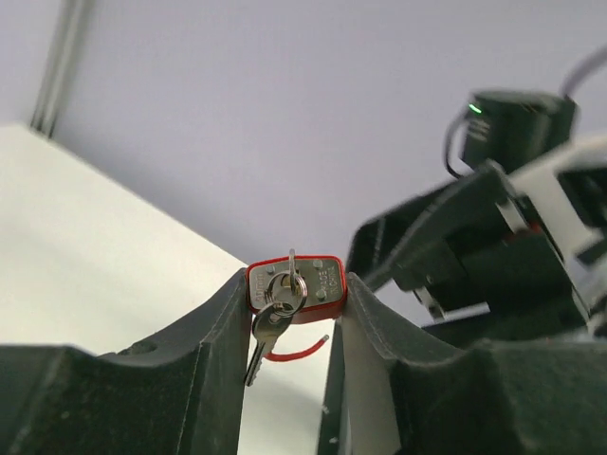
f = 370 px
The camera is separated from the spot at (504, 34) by 55.8 centimeters.
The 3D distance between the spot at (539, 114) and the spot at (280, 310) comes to 23.1 centimeters.
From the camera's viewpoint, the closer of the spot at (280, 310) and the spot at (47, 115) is the spot at (280, 310).
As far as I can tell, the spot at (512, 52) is 56.5 centimeters from the camera.
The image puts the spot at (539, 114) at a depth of 24.3 centimeters.
